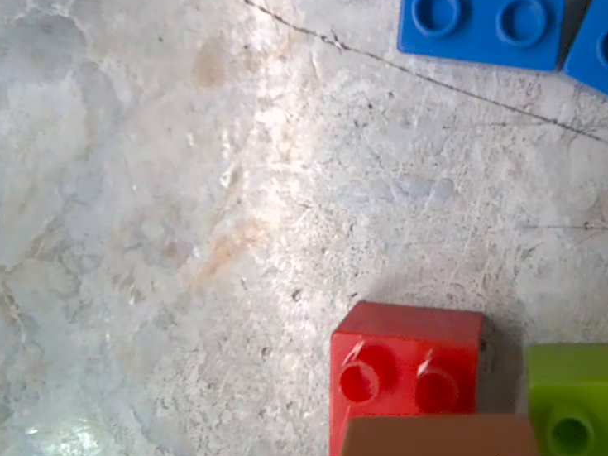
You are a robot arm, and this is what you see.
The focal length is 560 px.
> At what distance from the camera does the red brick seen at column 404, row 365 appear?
0.118 m
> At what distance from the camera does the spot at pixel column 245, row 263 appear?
0.148 m
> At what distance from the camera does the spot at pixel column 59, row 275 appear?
0.168 m
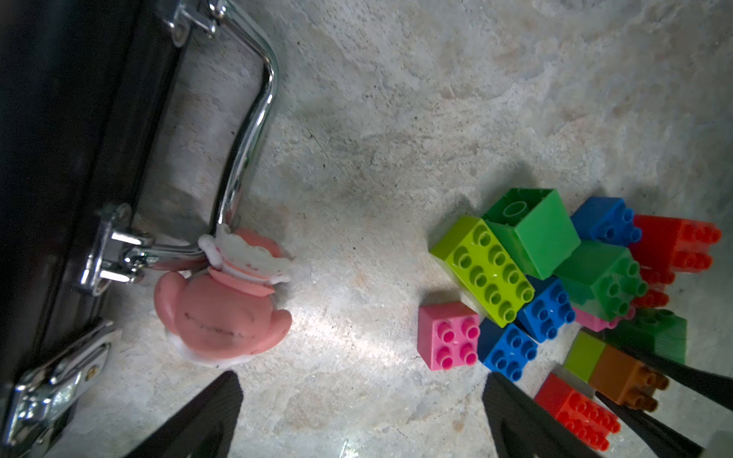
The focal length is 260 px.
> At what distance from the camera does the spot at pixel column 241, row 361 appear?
0.124 m
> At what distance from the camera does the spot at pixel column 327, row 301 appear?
0.151 m
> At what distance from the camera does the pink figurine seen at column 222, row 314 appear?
0.104 m
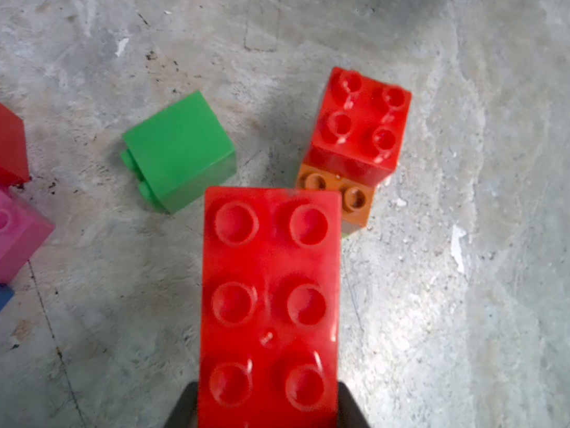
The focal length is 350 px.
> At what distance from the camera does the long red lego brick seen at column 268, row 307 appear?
0.082 m
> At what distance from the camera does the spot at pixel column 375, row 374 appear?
0.170 m
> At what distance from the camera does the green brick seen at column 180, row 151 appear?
0.142 m
